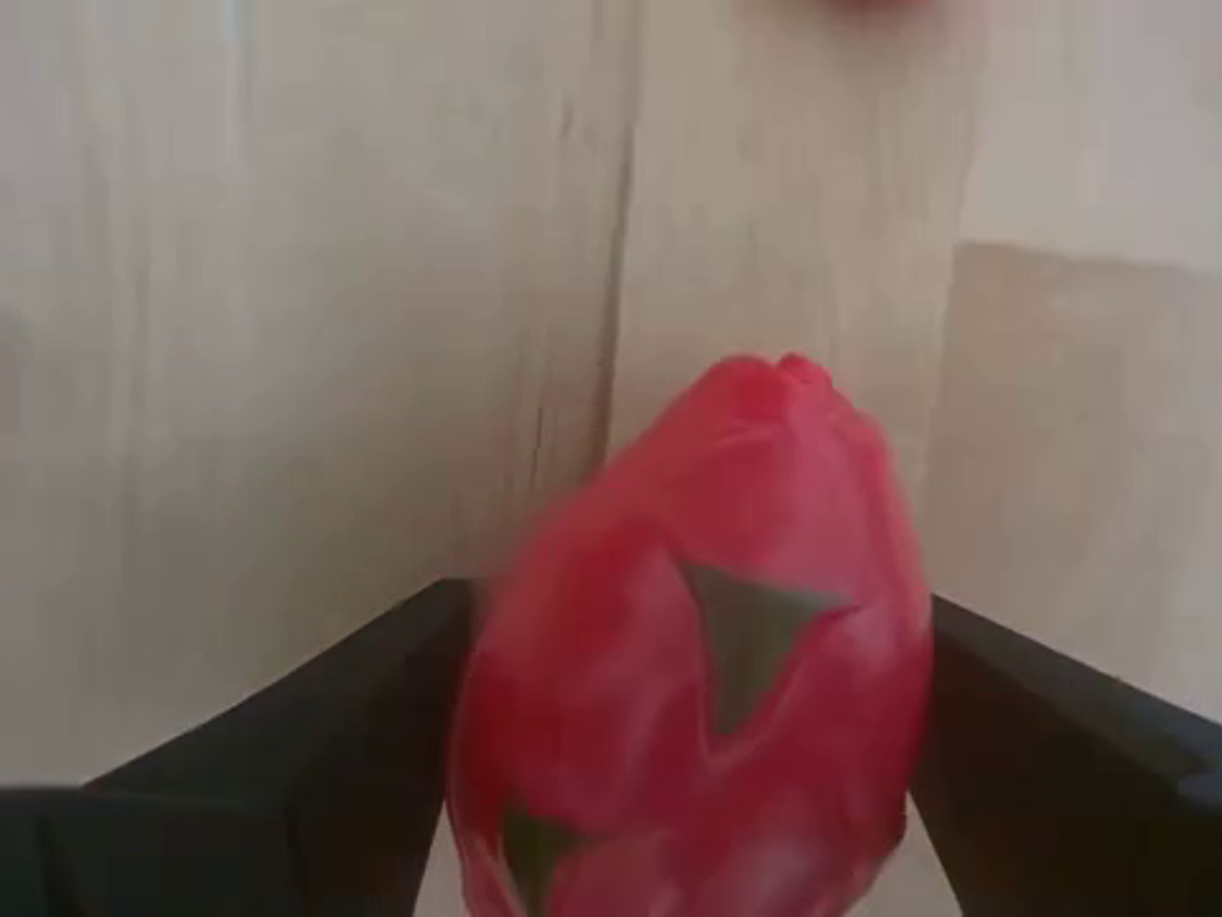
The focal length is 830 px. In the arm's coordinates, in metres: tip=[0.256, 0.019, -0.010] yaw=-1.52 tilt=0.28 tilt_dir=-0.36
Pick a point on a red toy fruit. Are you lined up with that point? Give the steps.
Red toy fruit: pixel (691, 717)
Where the gripper would land: (680, 603)
Offset right in the picture ≈ -0.006 m
Offset up in the picture ≈ -0.001 m
Picture right, in the arm's axes = (cos(yaw), sin(yaw)) = (cos(-1.52), sin(-1.52)) = (0.051, -0.999)
Picture up, in the arm's axes = (-sin(yaw), cos(yaw)) = (0.999, 0.051)
Move = offset right × picture right + offset up × picture up = -0.006 × (0.051, -0.999) + (-0.001) × (0.999, 0.051) = (-0.001, 0.006) m
Goal = tip + move = (0.256, 0.019) + (-0.001, 0.006) = (0.255, 0.025) m
Distance to move = √((-0.001)² + 0.006²) = 0.006 m
Lined up (within 0.02 m)? 0.006 < 0.02, so yes
